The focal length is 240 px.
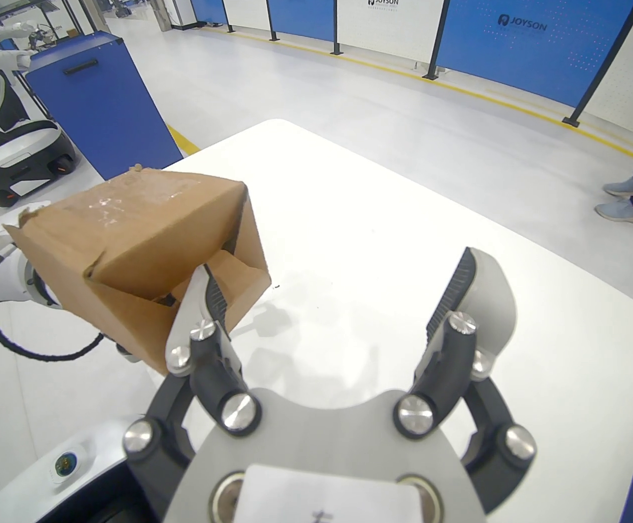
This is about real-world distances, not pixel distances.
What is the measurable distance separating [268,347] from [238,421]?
30.6cm

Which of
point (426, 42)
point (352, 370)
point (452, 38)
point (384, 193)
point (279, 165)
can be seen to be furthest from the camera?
point (426, 42)

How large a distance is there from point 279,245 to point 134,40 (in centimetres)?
717.2

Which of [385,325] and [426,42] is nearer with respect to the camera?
[385,325]

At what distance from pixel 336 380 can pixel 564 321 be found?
35.9 centimetres

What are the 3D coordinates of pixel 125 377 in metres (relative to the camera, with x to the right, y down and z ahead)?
(-0.750, 0.460, 0.928)

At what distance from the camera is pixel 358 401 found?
304 millimetres

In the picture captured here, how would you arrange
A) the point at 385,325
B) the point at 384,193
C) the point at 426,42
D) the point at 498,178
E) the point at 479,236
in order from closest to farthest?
1. the point at 385,325
2. the point at 479,236
3. the point at 384,193
4. the point at 498,178
5. the point at 426,42

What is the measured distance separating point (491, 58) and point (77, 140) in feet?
11.123

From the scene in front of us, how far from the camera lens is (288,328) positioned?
0.362 meters

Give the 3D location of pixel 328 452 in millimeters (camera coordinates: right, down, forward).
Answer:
(3, 44, 55)

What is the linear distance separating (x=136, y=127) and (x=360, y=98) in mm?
2136

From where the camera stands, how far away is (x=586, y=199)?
1392mm

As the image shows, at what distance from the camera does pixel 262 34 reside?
4115 millimetres

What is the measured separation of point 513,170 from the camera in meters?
1.591

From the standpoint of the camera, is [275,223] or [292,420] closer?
[292,420]

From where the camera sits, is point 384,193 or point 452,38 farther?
point 452,38

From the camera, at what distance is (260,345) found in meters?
0.351

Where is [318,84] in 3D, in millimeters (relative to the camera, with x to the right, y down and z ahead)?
(47, -2060, 2659)

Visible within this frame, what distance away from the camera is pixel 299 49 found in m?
3.549

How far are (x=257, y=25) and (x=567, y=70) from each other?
15.232 ft

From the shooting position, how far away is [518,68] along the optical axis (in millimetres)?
2004

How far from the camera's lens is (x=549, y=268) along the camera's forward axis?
394mm
